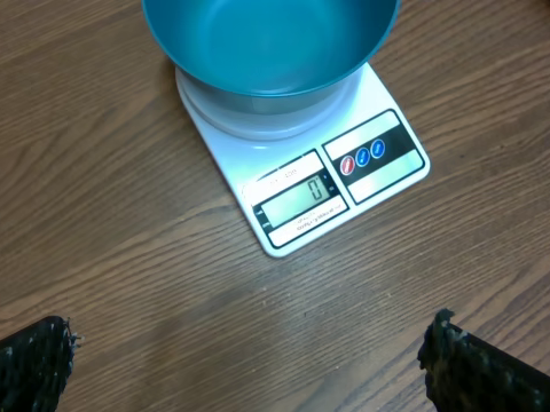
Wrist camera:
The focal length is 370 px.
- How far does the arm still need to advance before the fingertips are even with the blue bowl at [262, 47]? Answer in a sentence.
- The forward distance from the fingertips along the approach axis to the blue bowl at [262, 47] is 24.9 centimetres.
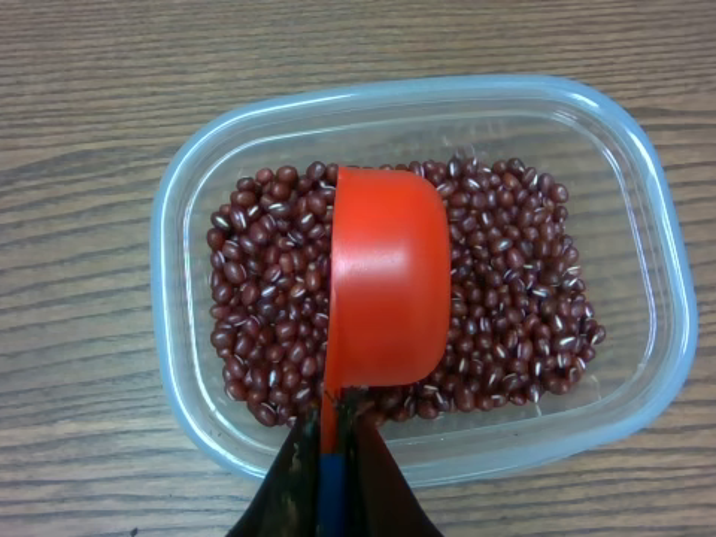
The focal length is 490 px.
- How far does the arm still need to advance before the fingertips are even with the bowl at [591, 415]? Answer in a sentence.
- The forward distance from the fingertips along the approach axis to the bowl at [591, 415] is 3.8 centimetres.
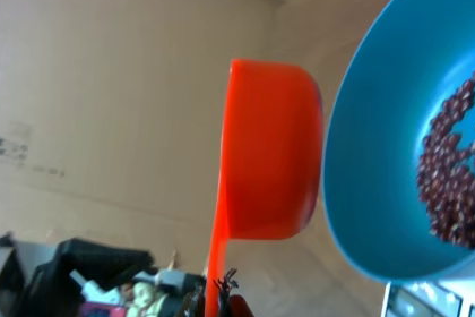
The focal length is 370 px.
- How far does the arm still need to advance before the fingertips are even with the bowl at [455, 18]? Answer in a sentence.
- The forward distance from the fingertips along the approach axis to the bowl at [455, 18] is 16.1 centimetres.
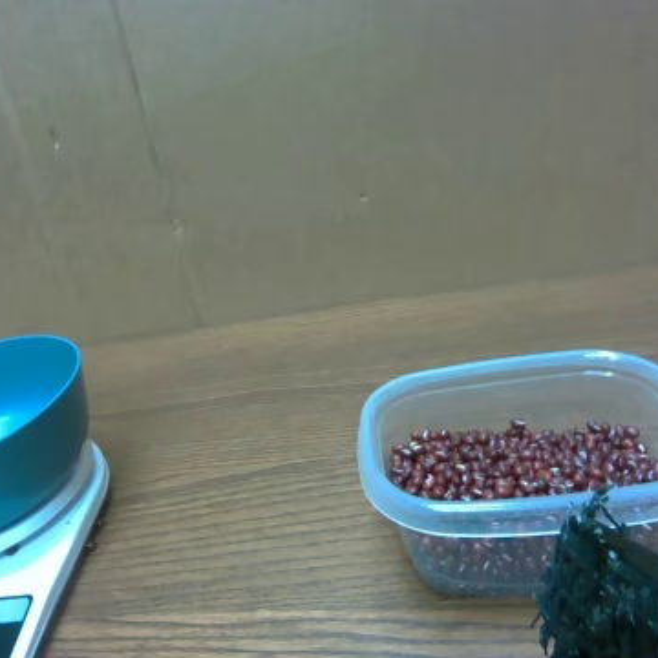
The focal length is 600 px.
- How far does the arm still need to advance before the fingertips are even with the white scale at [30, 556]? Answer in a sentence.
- The forward distance from the fingertips along the approach axis to the white scale at [30, 556] is 18.8 centimetres.
